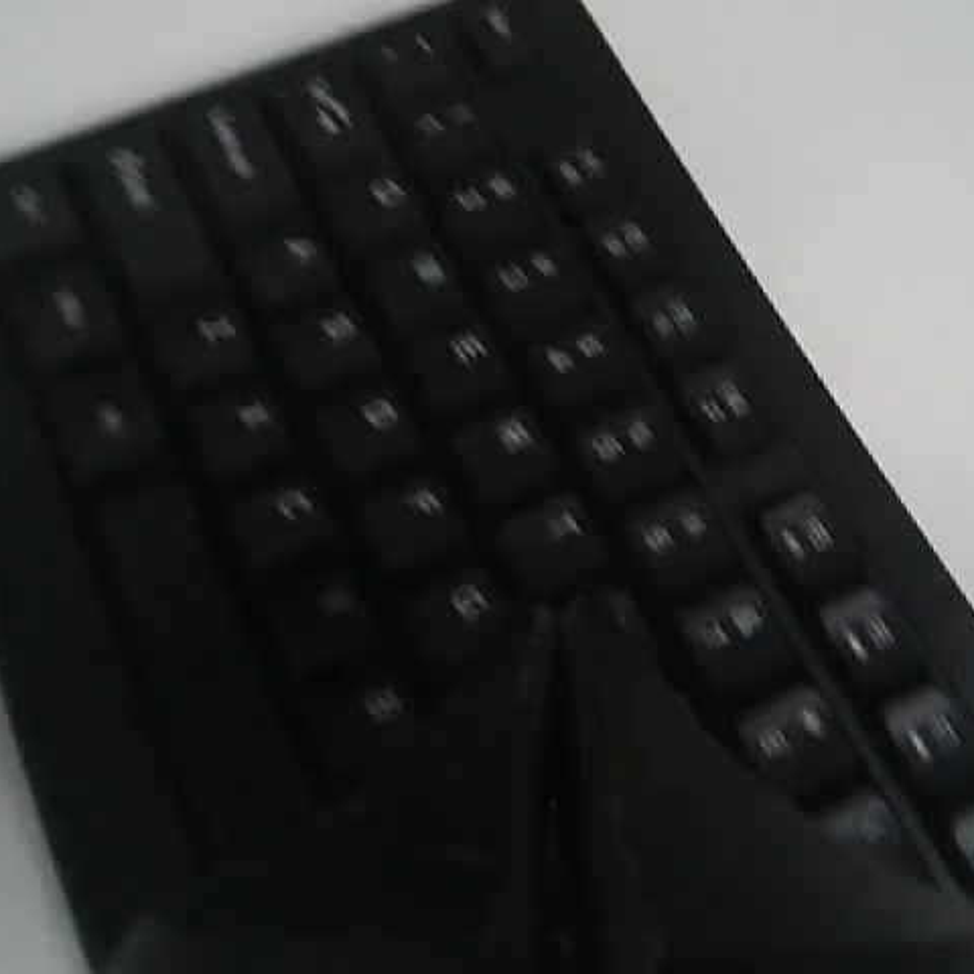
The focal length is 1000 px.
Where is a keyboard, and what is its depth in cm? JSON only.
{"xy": [370, 345], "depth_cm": 17.4}
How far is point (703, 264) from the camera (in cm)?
18.5
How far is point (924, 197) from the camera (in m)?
0.217
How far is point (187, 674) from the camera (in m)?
0.155
